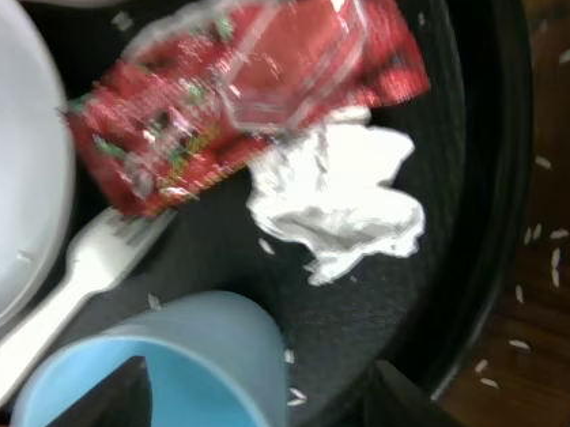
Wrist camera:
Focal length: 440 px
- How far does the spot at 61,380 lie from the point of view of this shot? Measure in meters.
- The spot at 61,380 lies at roughly 0.119 m from the camera.
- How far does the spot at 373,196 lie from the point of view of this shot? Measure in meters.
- The spot at 373,196 lies at roughly 0.167 m from the camera.
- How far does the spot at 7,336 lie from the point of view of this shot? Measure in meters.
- The spot at 7,336 lies at roughly 0.205 m from the camera.
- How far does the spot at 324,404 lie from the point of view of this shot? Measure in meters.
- The spot at 324,404 lies at roughly 0.191 m from the camera.
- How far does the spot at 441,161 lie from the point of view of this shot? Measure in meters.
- The spot at 441,161 lies at roughly 0.174 m from the camera.
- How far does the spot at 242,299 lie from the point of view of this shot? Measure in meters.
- The spot at 242,299 lies at roughly 0.185 m from the camera.
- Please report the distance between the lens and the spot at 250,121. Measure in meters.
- From the viewpoint of this photo, the spot at 250,121 is 0.165 m away.
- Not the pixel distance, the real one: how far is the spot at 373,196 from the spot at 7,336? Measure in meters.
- As the crow flies, the spot at 373,196 to the spot at 7,336 is 0.185 m.
